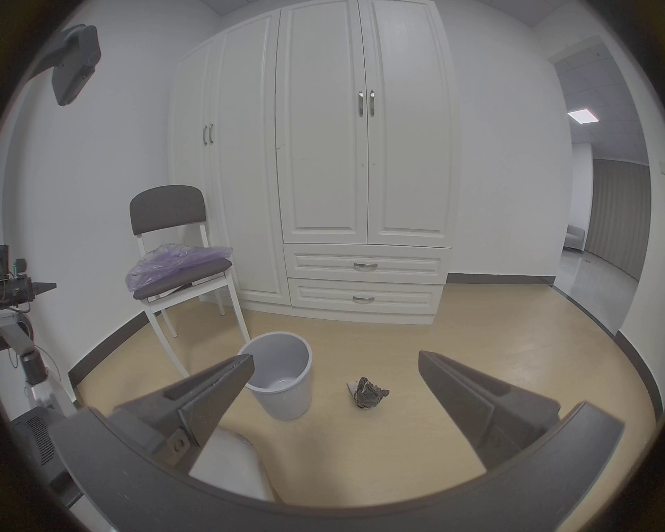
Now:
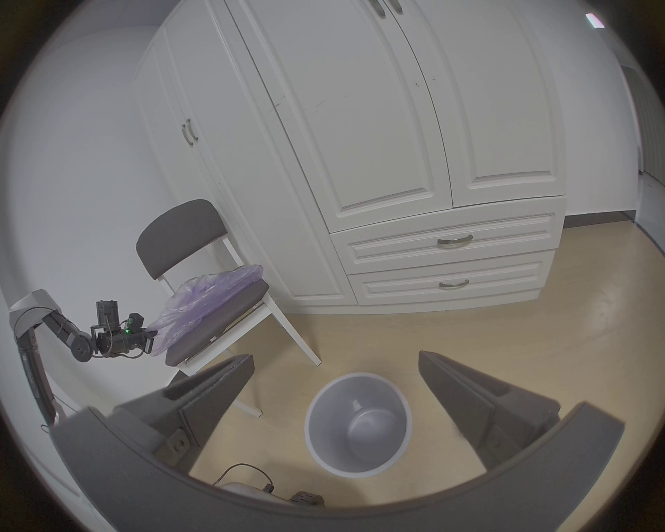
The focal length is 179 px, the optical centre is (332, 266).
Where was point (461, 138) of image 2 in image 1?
[380, 202]
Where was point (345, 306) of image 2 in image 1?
[280, 305]
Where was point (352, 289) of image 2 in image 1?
[289, 290]
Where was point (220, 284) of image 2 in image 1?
[196, 252]
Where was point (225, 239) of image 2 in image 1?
[202, 225]
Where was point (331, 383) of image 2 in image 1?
[261, 336]
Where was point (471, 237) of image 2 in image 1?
[377, 265]
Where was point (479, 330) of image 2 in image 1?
[380, 338]
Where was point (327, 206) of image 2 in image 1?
[287, 224]
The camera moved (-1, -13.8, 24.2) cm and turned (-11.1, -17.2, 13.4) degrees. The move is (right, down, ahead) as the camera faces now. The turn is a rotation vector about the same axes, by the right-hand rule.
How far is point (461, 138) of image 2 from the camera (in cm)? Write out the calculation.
Match in image 1: (380, 202)
Lens distortion: too large to triangulate
Estimated depth: about 32.6 cm
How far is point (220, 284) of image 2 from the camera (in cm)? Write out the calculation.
Match in image 1: (196, 252)
Lens distortion: too large to triangulate
Estimated depth: about 50.6 cm
